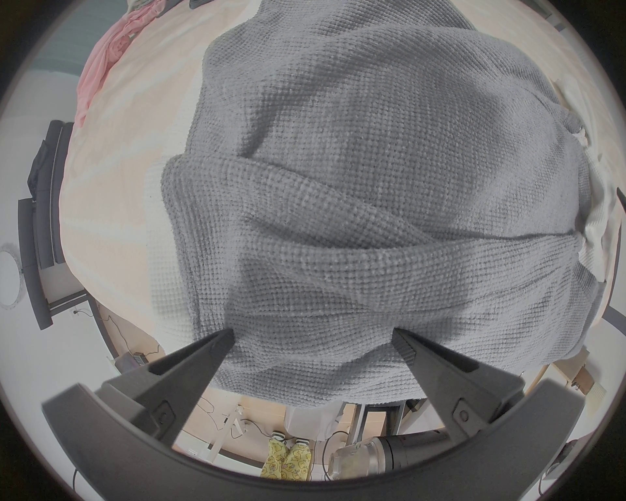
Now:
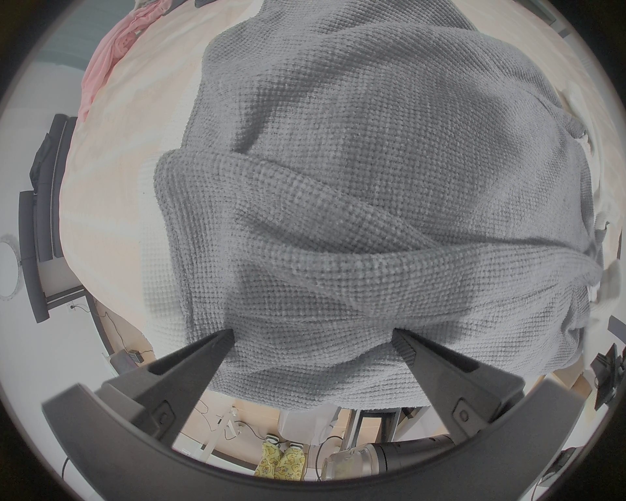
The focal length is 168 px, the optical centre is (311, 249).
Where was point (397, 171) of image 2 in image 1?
[399, 173]
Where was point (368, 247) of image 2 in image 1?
[372, 245]
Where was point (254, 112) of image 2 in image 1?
[259, 117]
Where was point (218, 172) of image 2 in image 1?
[226, 176]
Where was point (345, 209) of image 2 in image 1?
[350, 212]
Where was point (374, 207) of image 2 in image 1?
[377, 208]
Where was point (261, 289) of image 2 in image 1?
[271, 289]
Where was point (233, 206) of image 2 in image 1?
[241, 209]
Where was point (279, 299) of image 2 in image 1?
[288, 298]
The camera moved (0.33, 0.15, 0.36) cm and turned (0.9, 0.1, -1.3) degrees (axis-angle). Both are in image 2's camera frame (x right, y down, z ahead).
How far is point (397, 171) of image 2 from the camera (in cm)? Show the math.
Same point in image 1: (399, 173)
Lens distortion: too large to triangulate
Estimated depth ≈ 7.3 cm
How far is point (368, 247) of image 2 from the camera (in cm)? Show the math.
Same point in image 1: (372, 245)
Lens distortion: small
Without the rotation = (372, 245) rotated by (-0.9, -0.1, 1.3) degrees = (372, 249)
Shift in x = 372 - 368 = 4 px, too small to triangulate
Estimated depth ≈ 7.9 cm
